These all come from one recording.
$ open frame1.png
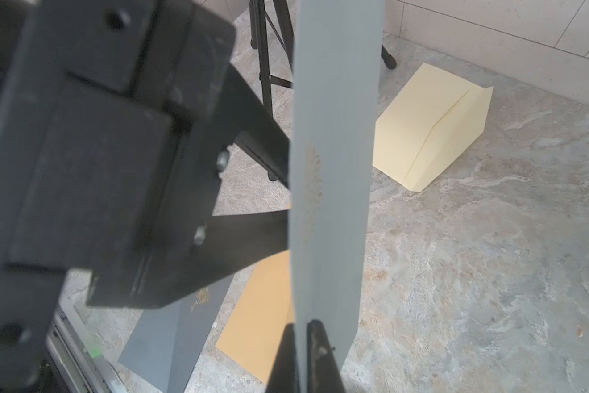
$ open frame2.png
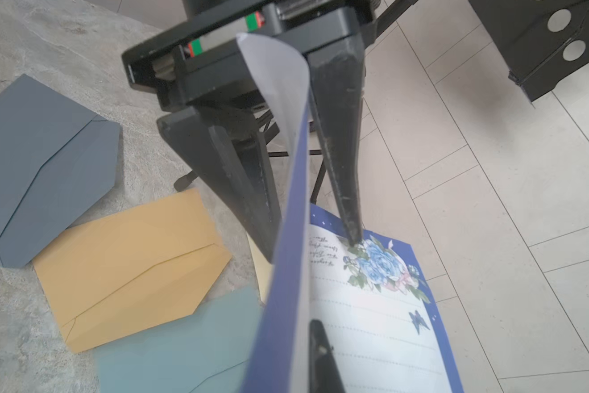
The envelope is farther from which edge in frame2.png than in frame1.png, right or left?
right
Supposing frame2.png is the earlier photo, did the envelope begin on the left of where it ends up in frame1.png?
yes
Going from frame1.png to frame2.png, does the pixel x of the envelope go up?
no
